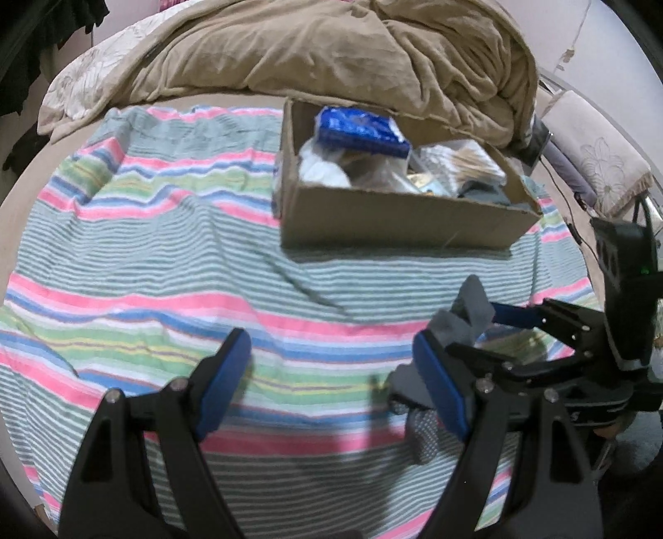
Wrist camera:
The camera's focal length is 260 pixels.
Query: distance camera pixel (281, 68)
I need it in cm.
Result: 33.9 centimeters
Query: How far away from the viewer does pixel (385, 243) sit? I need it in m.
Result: 0.198 meters
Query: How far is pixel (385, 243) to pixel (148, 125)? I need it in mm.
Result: 313 millimeters
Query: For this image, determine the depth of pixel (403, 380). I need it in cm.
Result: 15.2 centimeters
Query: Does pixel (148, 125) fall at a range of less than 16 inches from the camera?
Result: Yes
